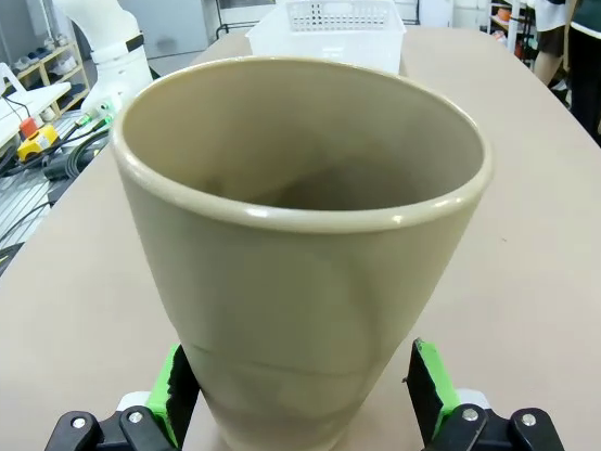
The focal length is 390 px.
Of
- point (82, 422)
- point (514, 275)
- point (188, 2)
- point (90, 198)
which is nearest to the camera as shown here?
point (82, 422)

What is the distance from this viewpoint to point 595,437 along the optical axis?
0.149 meters

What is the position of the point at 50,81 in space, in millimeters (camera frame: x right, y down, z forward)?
(-1959, -1140, 2533)

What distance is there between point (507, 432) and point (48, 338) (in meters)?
0.275

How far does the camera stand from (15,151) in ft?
2.256

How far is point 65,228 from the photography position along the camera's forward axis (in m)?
0.324

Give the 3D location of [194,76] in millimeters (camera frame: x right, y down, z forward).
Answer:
(-28, -40, 98)

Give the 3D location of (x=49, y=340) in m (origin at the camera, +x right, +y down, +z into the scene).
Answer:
(-0.175, 0.080, 0.230)

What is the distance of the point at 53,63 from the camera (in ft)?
8.186

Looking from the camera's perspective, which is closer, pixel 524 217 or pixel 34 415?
pixel 34 415

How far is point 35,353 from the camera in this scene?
22.1cm

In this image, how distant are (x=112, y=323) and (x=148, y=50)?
396.2 centimetres

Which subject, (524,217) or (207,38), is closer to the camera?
(524,217)

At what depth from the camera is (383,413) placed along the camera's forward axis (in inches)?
7.24

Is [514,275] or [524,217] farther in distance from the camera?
[524,217]

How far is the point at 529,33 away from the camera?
2.094 m

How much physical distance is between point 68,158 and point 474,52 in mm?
759

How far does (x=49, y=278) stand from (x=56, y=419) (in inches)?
5.12

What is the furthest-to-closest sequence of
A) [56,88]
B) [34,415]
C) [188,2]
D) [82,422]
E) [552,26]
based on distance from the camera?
[188,2], [552,26], [56,88], [34,415], [82,422]

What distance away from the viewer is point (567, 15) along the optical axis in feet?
4.049

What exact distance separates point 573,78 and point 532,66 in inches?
36.97

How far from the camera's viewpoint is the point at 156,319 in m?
0.241

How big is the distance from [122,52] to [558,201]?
749mm
